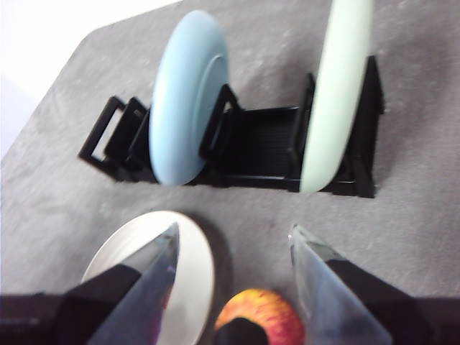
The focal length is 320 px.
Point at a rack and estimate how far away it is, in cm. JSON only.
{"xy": [262, 147], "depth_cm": 42.5}
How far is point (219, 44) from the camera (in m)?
0.348
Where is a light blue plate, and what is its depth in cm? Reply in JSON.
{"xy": [186, 97], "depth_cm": 29.7}
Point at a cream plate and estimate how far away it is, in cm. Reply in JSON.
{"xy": [194, 280], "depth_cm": 37.0}
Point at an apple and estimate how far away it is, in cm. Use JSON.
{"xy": [261, 316], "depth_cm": 25.9}
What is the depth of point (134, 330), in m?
0.087
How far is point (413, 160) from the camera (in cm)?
32.9
